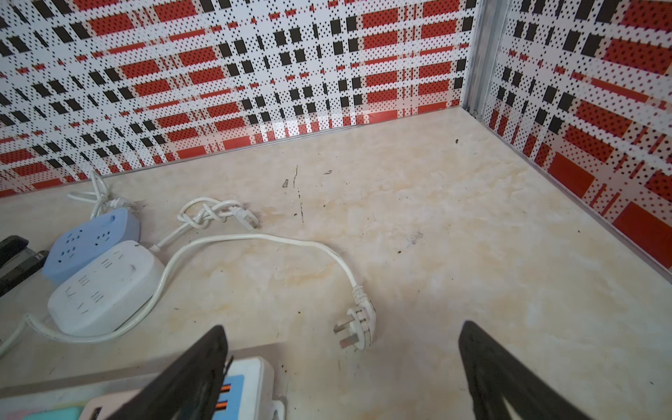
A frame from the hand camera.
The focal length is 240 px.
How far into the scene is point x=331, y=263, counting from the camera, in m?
0.281 m

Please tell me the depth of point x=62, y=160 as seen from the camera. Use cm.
55.2 cm

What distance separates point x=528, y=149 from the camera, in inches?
17.0 in

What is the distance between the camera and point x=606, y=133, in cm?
30.3 cm

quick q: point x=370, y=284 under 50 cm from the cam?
Yes

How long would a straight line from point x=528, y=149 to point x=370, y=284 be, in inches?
15.7 in

